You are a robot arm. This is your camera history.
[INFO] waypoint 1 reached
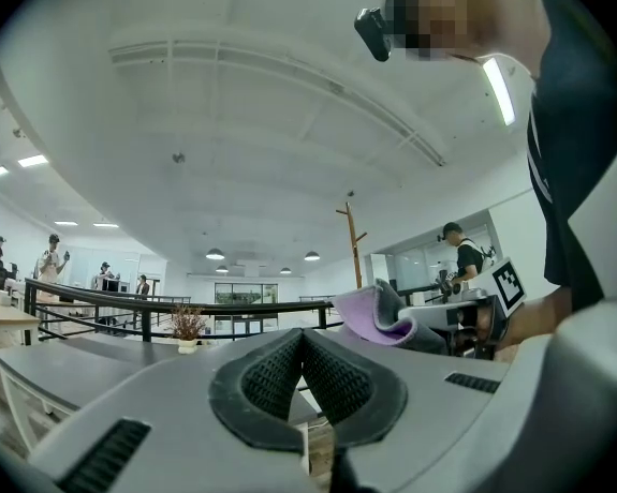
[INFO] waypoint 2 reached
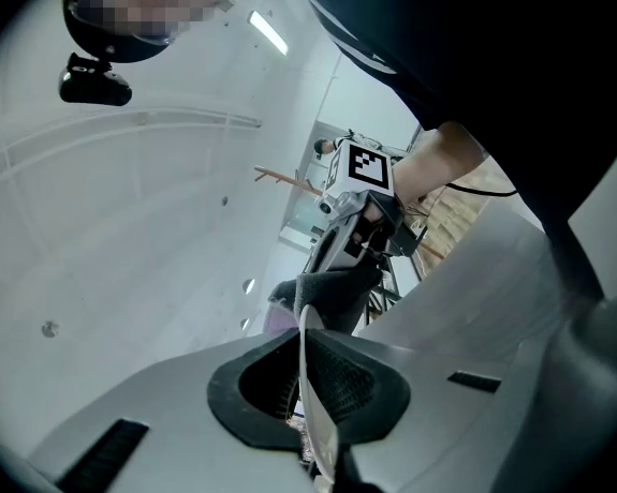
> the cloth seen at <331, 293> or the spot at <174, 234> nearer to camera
The cloth seen at <331, 293>.
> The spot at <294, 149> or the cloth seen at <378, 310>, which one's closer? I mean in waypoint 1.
The cloth seen at <378, 310>.
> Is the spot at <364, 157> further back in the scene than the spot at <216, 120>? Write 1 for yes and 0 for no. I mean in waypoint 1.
1
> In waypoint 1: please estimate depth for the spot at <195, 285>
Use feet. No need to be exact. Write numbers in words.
Twenty feet.
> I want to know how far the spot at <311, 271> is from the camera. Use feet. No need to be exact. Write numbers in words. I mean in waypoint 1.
Twenty-four feet.
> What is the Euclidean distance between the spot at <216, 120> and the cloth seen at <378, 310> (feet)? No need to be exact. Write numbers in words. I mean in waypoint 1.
Ten feet.
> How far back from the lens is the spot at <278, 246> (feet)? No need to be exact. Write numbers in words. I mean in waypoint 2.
Eighteen feet.
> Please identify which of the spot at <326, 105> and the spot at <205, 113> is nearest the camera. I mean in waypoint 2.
The spot at <205, 113>.
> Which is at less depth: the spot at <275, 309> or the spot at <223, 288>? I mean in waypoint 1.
The spot at <275, 309>.
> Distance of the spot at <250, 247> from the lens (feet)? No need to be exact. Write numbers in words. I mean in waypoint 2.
Eighteen feet.
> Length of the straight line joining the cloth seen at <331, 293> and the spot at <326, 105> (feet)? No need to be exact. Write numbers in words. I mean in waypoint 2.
Fourteen feet.
